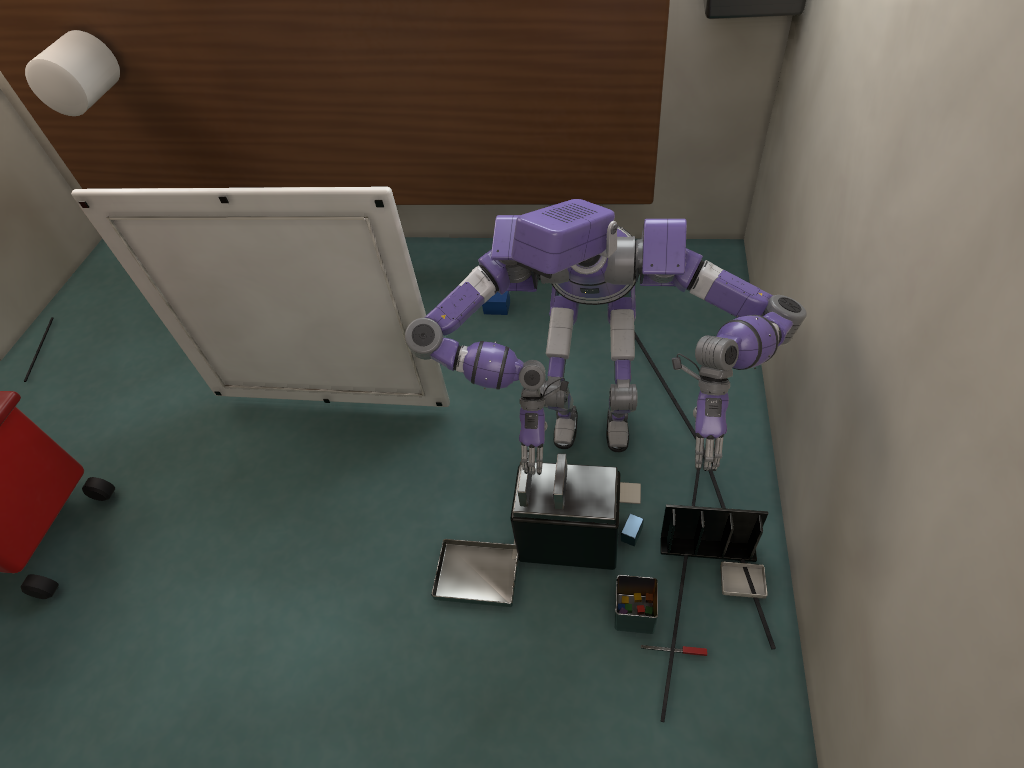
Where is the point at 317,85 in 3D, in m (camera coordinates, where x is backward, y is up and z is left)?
(-2.366, 1.085, 0.707)

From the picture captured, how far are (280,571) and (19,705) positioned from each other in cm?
84.2

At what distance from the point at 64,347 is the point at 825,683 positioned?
10.991ft

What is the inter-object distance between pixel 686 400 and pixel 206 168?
85.90 inches

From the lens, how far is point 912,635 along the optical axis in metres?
1.215

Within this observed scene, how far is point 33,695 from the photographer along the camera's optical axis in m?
2.030

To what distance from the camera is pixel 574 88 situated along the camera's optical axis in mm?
2249

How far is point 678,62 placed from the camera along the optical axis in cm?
249.3

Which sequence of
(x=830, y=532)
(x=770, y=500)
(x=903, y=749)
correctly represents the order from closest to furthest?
(x=903, y=749) → (x=830, y=532) → (x=770, y=500)

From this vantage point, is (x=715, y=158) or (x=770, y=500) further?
(x=715, y=158)

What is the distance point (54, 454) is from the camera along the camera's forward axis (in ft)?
7.421

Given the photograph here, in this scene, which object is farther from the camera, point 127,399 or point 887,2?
point 127,399

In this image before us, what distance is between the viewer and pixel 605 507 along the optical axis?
6.185 feet

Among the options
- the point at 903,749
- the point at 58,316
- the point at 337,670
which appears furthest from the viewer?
the point at 58,316

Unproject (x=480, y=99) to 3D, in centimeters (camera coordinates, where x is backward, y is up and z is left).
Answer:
(-232.5, 101.6, 11.2)

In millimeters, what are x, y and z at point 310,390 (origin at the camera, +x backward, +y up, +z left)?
(-2545, -25, 788)

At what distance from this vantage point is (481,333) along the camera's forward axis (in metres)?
2.846

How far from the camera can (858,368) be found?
60.74 inches

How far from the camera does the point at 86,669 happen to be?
81.33 inches

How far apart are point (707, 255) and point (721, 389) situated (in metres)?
1.813

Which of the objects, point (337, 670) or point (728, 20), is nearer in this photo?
point (337, 670)

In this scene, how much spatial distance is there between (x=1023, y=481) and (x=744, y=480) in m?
1.379

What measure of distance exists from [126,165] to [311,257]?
137.0 cm
